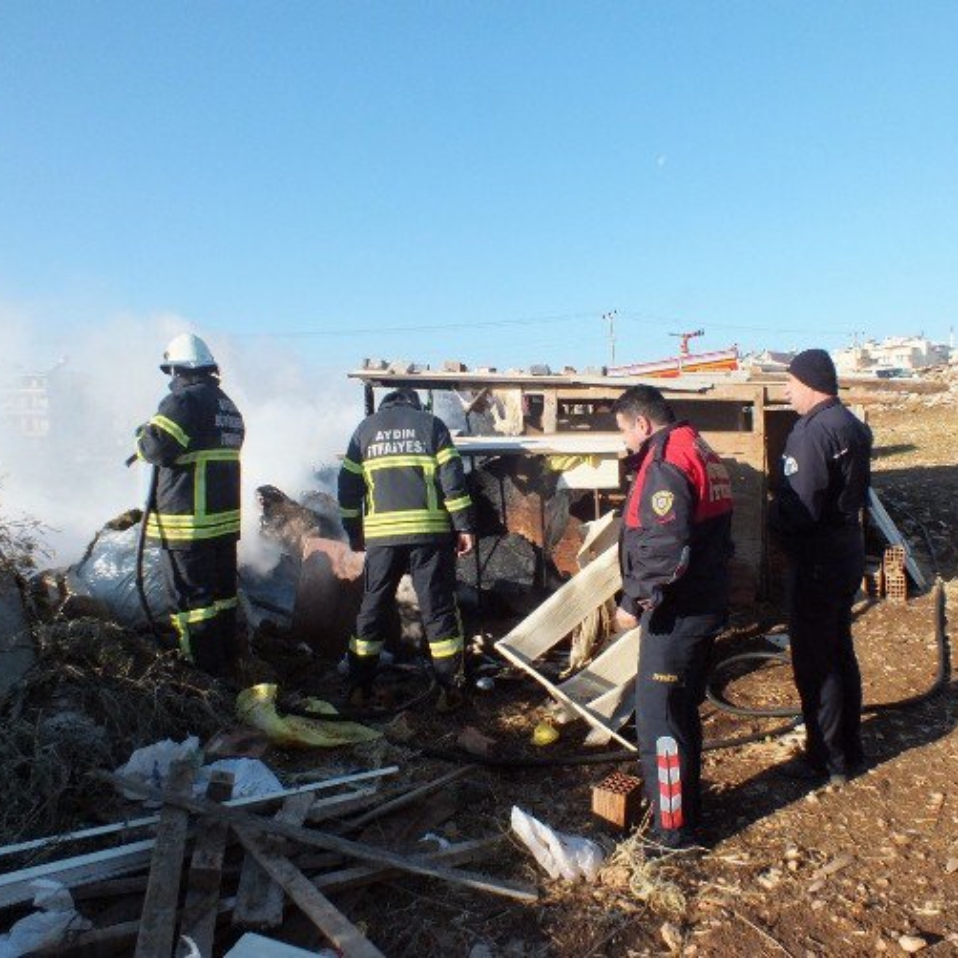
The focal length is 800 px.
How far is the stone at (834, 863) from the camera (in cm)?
313.9
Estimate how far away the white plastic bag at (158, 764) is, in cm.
367.8
